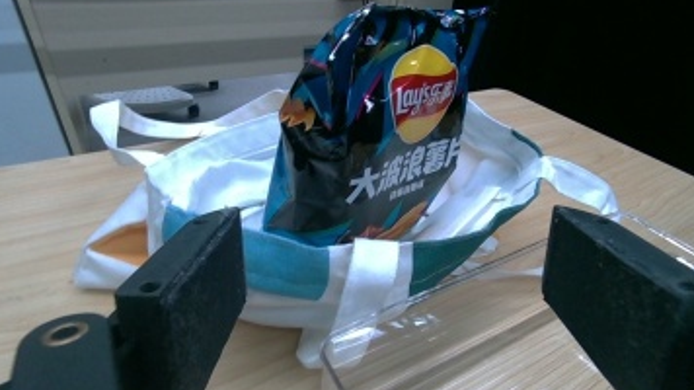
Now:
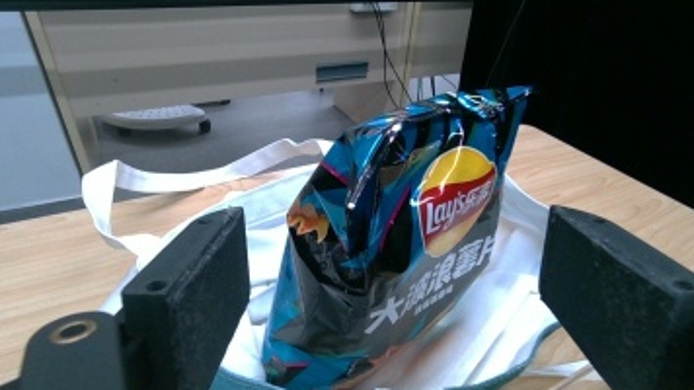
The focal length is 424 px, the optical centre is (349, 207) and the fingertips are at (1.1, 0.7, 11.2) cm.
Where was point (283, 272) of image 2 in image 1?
[275, 172]
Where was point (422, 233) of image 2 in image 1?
[392, 112]
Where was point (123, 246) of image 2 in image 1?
[132, 158]
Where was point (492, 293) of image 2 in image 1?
[461, 202]
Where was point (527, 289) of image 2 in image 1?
[491, 196]
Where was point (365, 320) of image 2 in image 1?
[346, 188]
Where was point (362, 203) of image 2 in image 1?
[340, 75]
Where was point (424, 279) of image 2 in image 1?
[396, 162]
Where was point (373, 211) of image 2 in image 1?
[350, 84]
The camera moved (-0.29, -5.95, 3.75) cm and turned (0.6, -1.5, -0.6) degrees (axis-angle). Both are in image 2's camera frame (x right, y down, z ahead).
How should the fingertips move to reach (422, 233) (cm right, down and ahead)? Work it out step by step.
In image 1: (392, 112)
Lens distortion: small
With the camera's turn undone = (392, 112) rotated by (-0.6, 1.5, 0.6) degrees = (404, 117)
Shift in y = 117 − 233 = -116 px
Pixels from centre = 117 − 207 = -90 px
Depth = (focal length × move down − pixels from centre × move ahead) / shift = (424 × (-5.95) − (-90) × 3.75) / (-116) = (-2522.8 − (-337.5)) / (-116) = -2185.3 / (-116) = 18.8 cm
Right of the camera = (x − centre x) × depth / focal length = (422 − 349) × 18.8 / 424 = 3.2 cm
Down from the camera = (y − centre y) × depth / focal length = (233 − 207) × 18.8 / 424 = 1.2 cm
From the fingertips = (right, down, depth) − fingertips = (3.2, 1.2, 18.8) − (1.1, 0.7, 11.2) = (2.1, 0.5, 7.6) cm
Between the fingers? no
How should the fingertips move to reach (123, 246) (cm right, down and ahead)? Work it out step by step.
In image 1: (132, 158)
Lens distortion: small
With the camera's turn undone = (132, 158) rotated by (-0.6, 1.5, 0.6) degrees = (147, 161)
Shift in y = 161 − 246 = -85 px
Pixels from centre = 161 − 207 = -46 px
Depth = (focal length × move down − pixels from centre × move ahead) / shift = (424 × (-5.95) − (-46) × 3.75) / (-85) = (-2522.8 − (-172.5)) / (-85) = -2350.3 / (-85) = 27.7 cm
Right of the camera = (x − centre x) × depth / focal length = (123 − 349) × 27.7 / 424 = -14.8 cm
Down from the camera = (y − centre y) × depth / focal length = (246 − 207) × 27.7 / 424 = 2.5 cm
From the fingertips = (right, down, depth) − fingertips = (-14.8, 2.5, 27.7) − (1.1, 0.7, 11.2) = (-15.9, 1.8, 16.5) cm
Between the fingers? no
